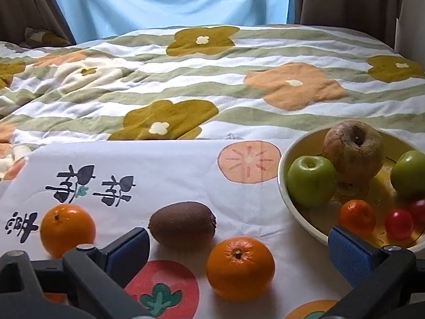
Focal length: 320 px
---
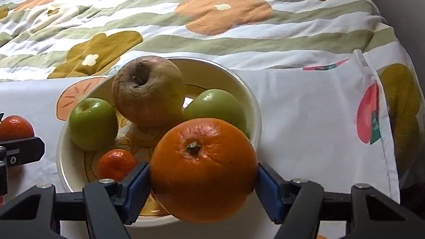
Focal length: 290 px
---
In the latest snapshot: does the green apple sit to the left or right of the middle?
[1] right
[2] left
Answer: 2
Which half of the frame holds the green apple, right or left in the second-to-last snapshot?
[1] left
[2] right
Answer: 2
